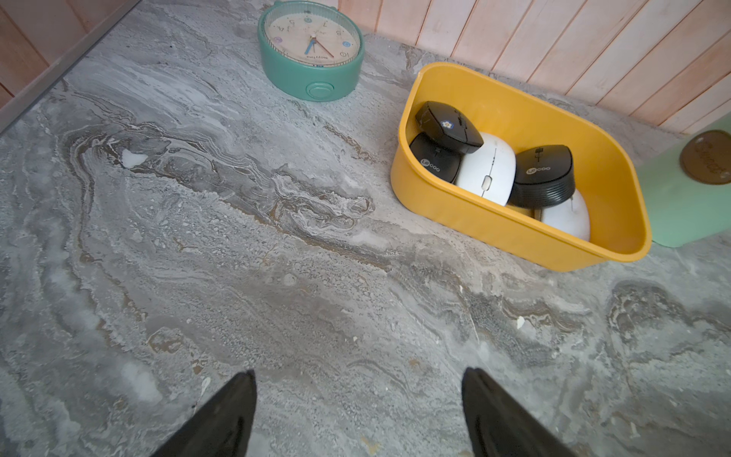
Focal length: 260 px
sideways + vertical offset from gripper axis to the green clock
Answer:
Left by 5.7 centimeters and up by 14.2 centimeters
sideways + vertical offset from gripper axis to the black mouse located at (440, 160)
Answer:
Right by 8.1 centimeters and up by 3.3 centimeters
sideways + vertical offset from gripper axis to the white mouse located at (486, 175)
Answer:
Right by 13.1 centimeters and up by 1.9 centimeters
